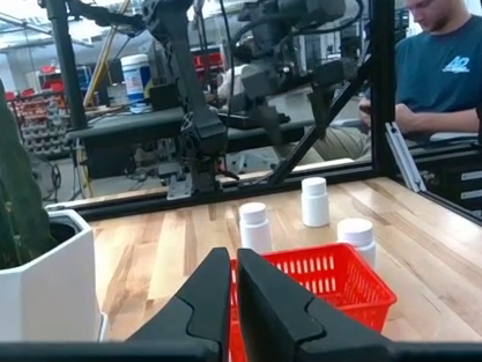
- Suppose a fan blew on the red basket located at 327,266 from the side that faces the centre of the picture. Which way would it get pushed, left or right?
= right
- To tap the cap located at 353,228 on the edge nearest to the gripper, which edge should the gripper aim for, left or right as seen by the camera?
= left
